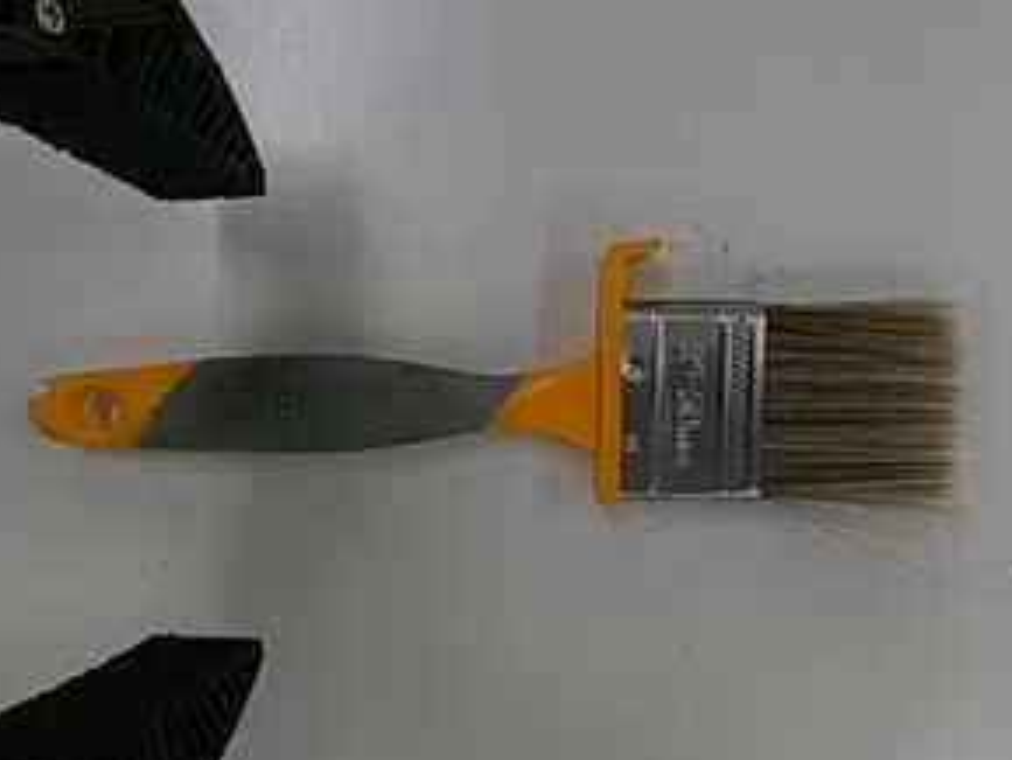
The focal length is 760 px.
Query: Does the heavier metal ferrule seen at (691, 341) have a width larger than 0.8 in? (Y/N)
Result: Y
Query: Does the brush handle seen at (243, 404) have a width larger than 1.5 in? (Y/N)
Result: N
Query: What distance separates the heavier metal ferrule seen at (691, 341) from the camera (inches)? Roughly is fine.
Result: 7 in
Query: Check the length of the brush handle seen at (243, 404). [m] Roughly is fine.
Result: 0.11 m
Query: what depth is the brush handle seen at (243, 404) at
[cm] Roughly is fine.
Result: 18 cm
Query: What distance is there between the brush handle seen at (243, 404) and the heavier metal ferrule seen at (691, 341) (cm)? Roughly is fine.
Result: 11 cm
